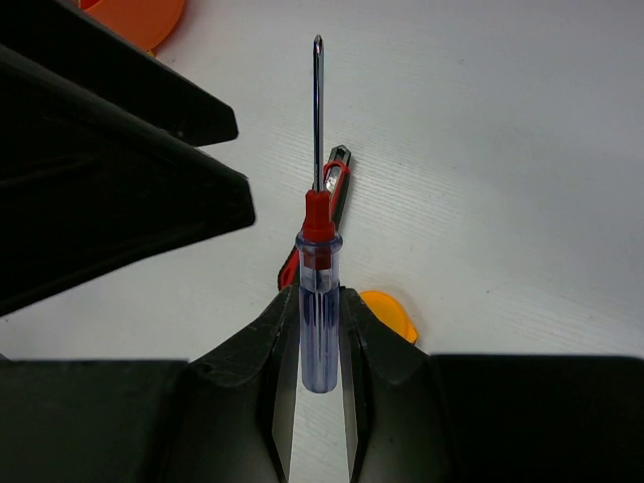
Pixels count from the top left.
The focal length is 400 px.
From where the picture was taken, pixel <484, 18> is about 0.362 m away.
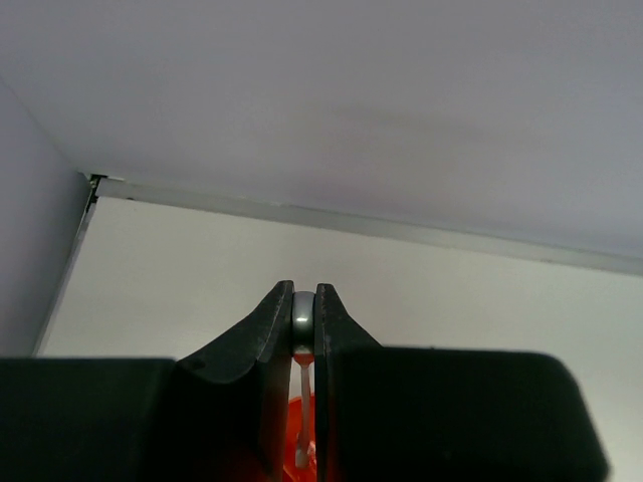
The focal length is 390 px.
From where the picture was taken, pixel <477, 140> is about 0.271 m away.
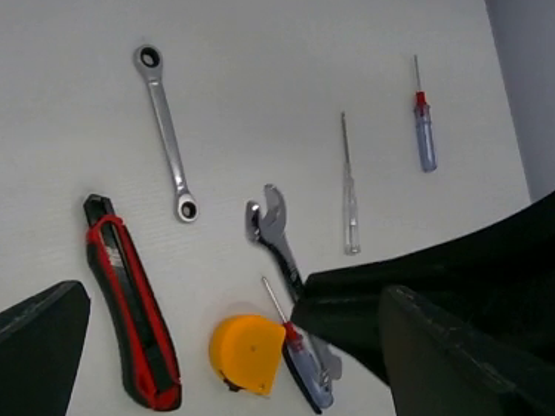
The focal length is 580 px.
From where the picture was taken, pixel <278, 200> is about 0.497 m away.
